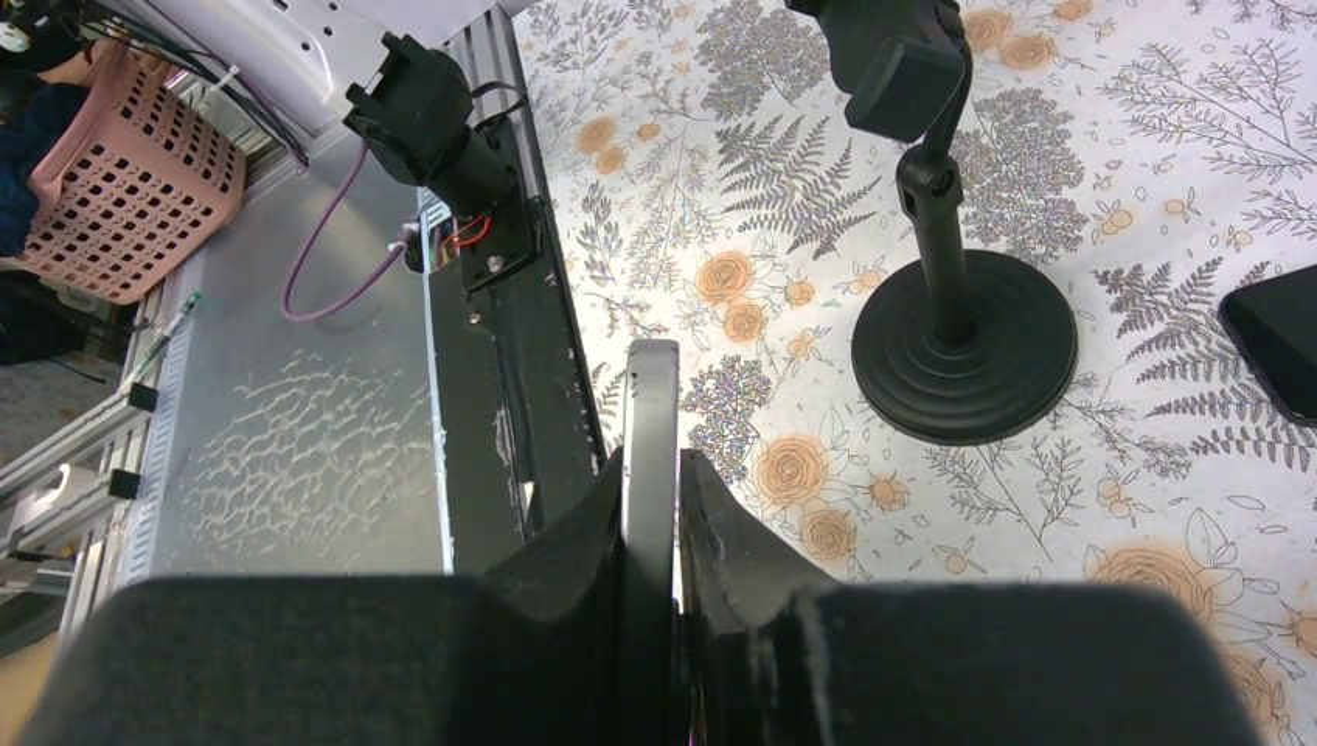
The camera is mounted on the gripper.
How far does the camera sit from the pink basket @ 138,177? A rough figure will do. I'd say 74 cm.
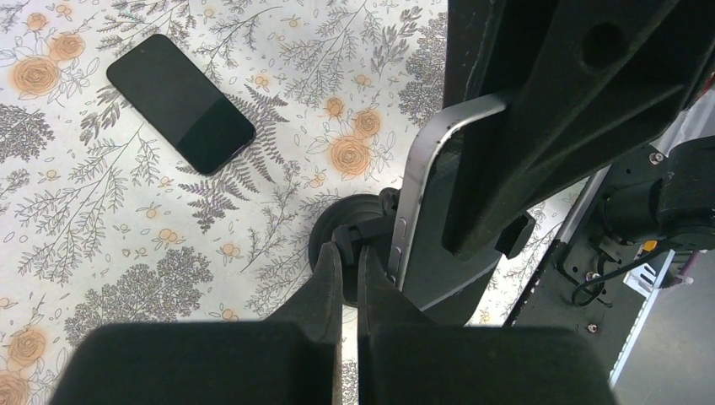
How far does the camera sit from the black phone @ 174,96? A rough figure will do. I'd say 36 cm.
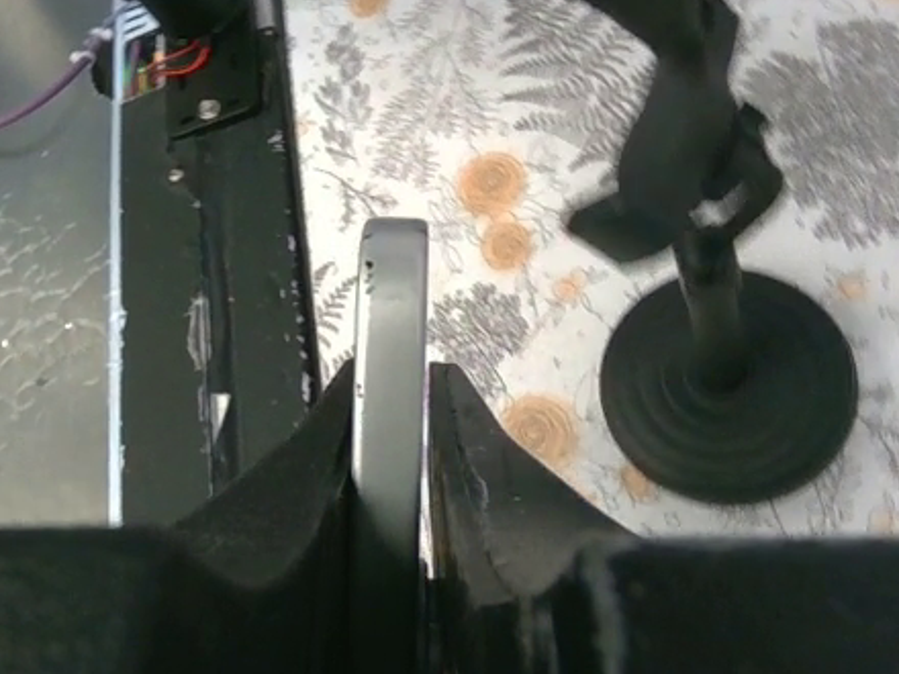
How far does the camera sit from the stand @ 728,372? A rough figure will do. I'd say 38 cm.
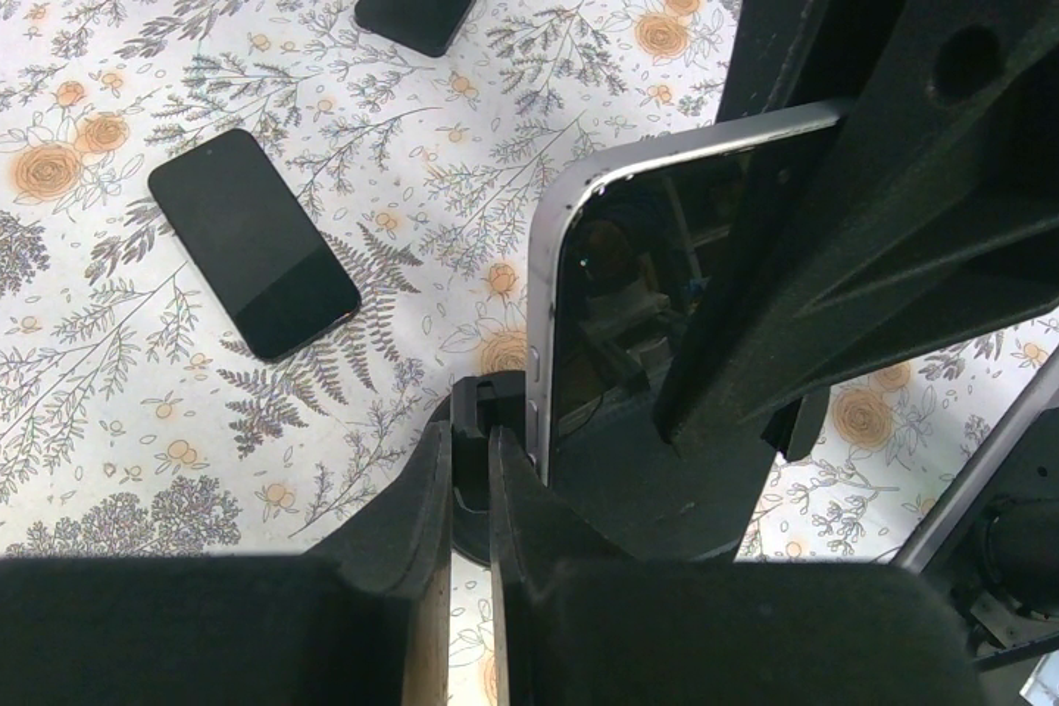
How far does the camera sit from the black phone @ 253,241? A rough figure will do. I'd say 38 cm.
